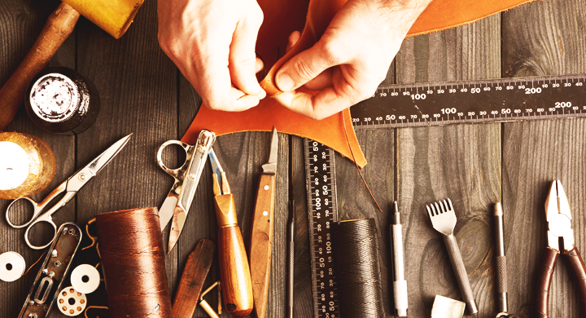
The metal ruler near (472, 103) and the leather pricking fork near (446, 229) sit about 0.113 metres from each other.
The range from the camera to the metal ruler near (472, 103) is 0.403 metres.
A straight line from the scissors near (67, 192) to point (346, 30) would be 0.269 metres long.
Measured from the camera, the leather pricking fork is 0.397 metres away.
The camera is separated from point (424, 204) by 0.407 metres.
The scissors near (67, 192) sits 0.393 metres from the camera.
